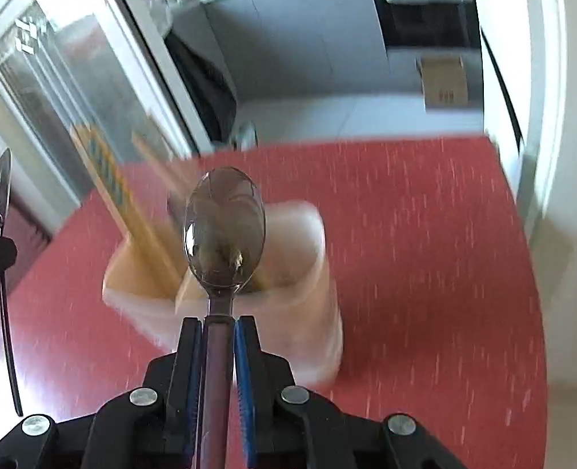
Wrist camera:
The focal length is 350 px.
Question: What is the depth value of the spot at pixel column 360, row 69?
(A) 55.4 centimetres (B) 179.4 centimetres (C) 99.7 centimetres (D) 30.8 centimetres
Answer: (B) 179.4 centimetres

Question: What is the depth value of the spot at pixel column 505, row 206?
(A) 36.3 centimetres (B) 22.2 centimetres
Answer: (A) 36.3 centimetres

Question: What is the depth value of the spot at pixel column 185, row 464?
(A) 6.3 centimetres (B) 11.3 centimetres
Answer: (A) 6.3 centimetres

